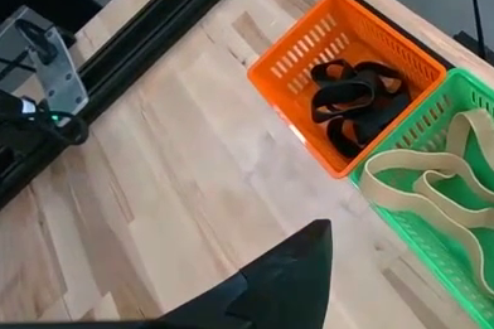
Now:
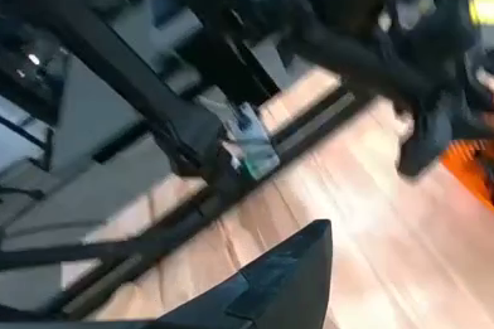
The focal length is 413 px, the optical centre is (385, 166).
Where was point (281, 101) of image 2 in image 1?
[102, 19]
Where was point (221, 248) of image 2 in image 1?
[31, 223]
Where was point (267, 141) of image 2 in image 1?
[76, 77]
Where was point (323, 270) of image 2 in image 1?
on the gripper
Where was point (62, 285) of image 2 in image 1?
out of view
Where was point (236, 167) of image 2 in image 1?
[35, 115]
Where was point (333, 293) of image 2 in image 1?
[157, 267]
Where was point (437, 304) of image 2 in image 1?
hidden
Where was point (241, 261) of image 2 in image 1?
[55, 236]
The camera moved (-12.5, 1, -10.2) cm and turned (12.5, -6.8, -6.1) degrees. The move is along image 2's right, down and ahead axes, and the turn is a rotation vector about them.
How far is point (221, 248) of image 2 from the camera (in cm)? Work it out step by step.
Same point in image 1: (31, 223)
Lens distortion: too large to triangulate
Depth by eye ≈ 60.7 cm
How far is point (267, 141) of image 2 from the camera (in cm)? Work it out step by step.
Same point in image 1: (76, 77)
Lens distortion: too large to triangulate
Depth by eye ≈ 67.8 cm
